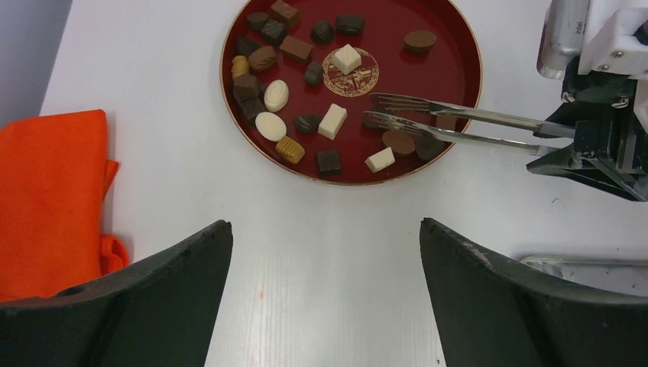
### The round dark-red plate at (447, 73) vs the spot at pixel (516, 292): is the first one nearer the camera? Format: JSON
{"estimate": false}

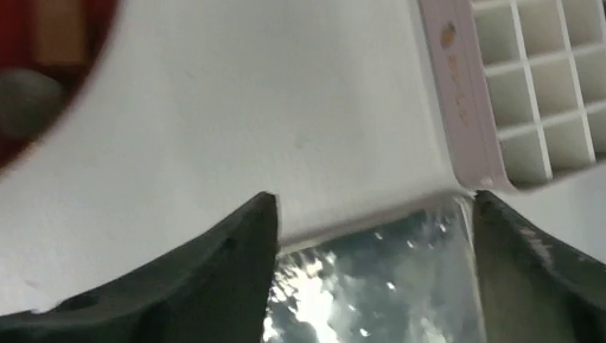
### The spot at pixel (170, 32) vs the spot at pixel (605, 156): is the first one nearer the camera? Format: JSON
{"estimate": true}

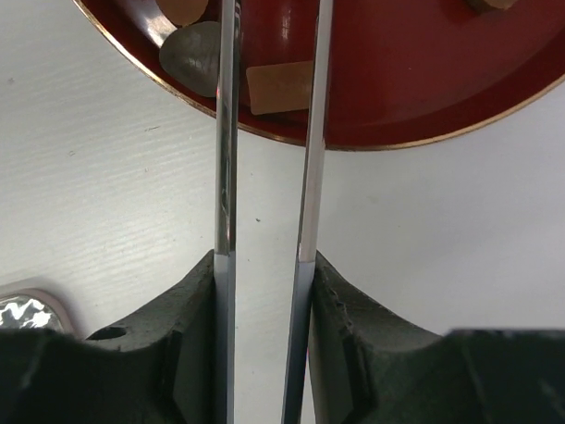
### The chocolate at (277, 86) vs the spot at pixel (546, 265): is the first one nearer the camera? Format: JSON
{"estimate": true}

